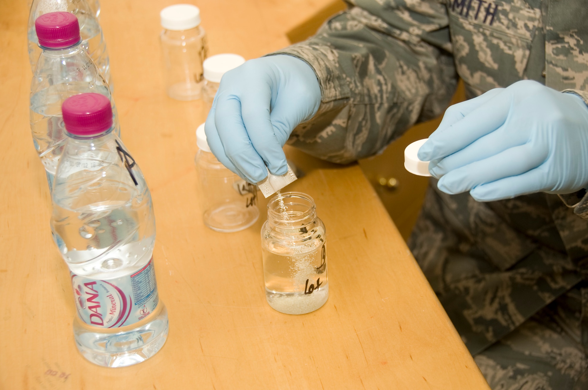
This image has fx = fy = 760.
- What's the camera's distance to the pink bottle cap at column 87, row 114?
- 473 mm
- So how far is the pink bottle cap at column 87, row 114 from the clear plastic water bottle at column 107, row 239?
- 103 mm
- Could you estimate how far the surface at column 352, row 62 is from the camera?
- 728 mm
- The blue nitrile glove at column 261, row 114 is how far from the white plastic lid at column 220, row 65?
- 149 mm
